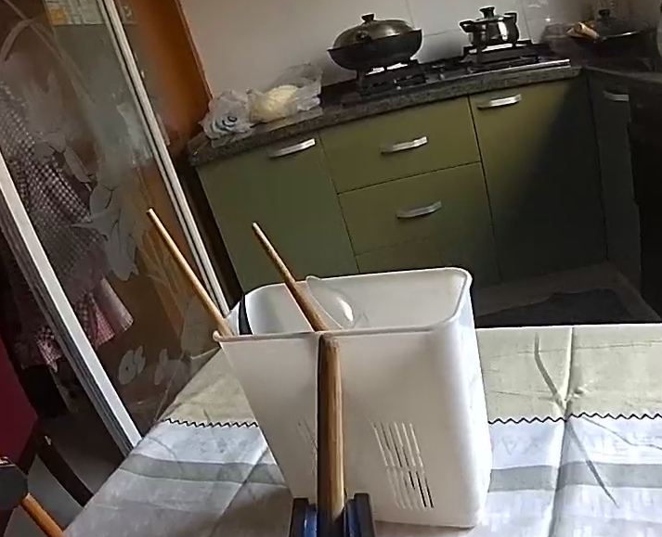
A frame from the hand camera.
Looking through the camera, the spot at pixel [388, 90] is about 173.0 cm away.
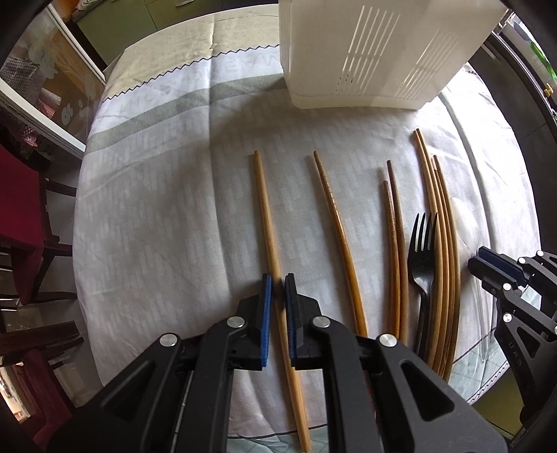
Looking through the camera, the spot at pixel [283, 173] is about 14.0 cm away.
